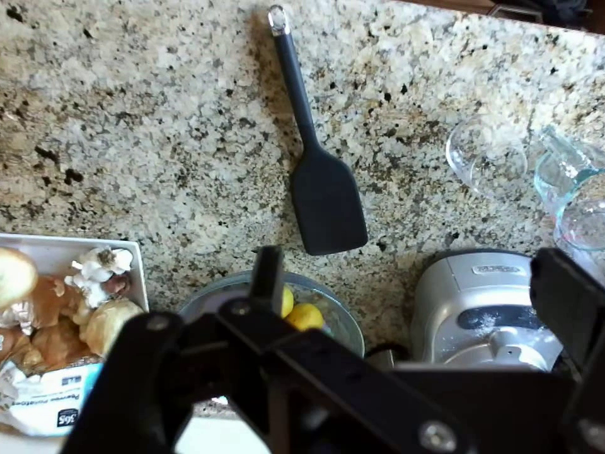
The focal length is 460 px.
distance from the granite counter at pixel (169, 126) to point (451, 32) is roughly 36.7 cm
Going straight from point (258, 161) to the black spatula at pixel (321, 188) covers 9.4 cm.
The camera is separated from point (132, 103) by 59.3 cm.
The distance from the camera to the granite counter at pixel (169, 126) comes out to 60.9 cm.
The black spatula at pixel (321, 188) sits 64.4 cm from the camera.
Comparing how far point (130, 91) and point (132, 227) are from the camera, the farther is point (132, 227).
